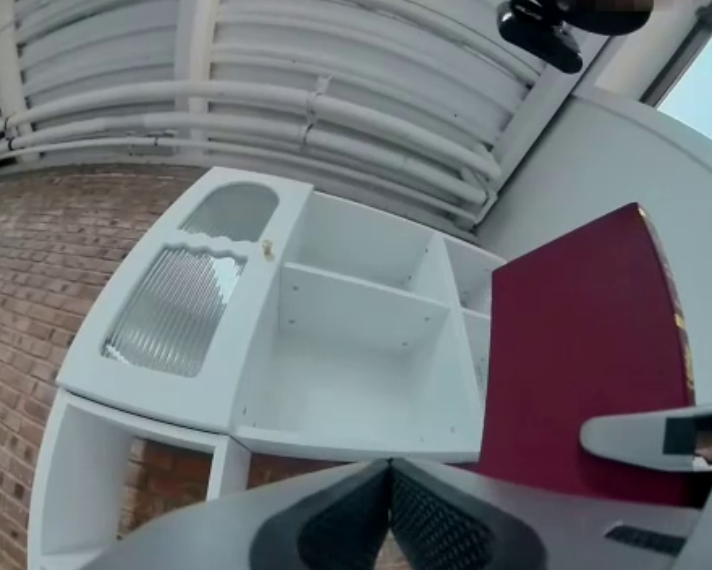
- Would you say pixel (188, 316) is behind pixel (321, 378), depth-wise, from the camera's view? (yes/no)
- No.
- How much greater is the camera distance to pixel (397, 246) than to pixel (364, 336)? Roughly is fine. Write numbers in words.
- Seventeen centimetres.
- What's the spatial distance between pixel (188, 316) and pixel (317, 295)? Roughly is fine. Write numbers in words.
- Twenty-six centimetres.
